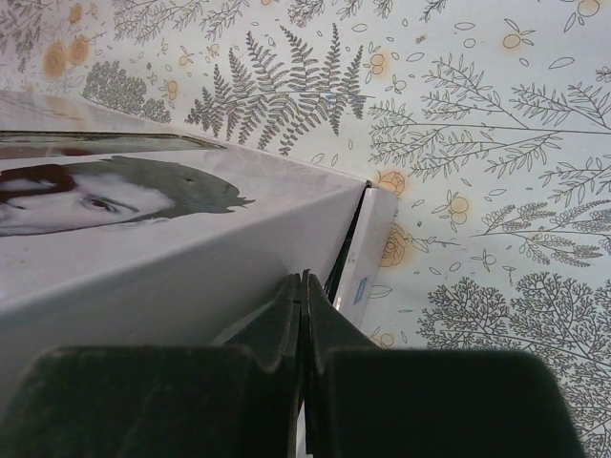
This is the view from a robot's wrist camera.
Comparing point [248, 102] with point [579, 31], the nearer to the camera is point [579, 31].
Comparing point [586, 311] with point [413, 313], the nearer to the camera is point [586, 311].
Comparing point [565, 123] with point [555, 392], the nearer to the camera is point [555, 392].
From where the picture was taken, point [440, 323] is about 23 centimeters away.
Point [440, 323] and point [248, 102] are 21 centimeters apart.
